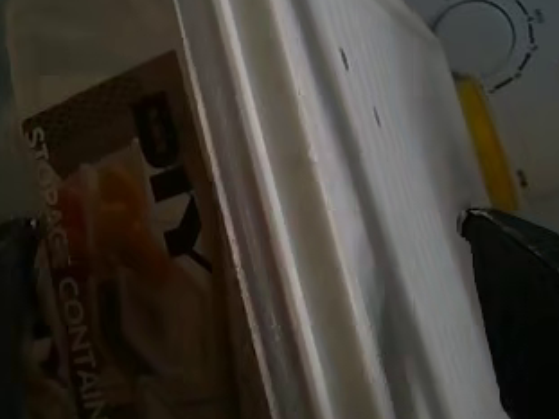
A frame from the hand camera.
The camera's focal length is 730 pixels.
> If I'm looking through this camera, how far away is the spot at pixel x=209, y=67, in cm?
10 cm
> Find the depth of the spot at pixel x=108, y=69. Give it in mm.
110 mm
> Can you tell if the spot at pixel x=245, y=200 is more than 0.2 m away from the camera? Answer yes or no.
No
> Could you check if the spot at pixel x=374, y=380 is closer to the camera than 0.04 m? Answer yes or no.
No
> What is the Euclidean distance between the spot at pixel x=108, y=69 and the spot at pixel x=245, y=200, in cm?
3 cm
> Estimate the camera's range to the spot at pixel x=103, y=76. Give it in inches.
4 in
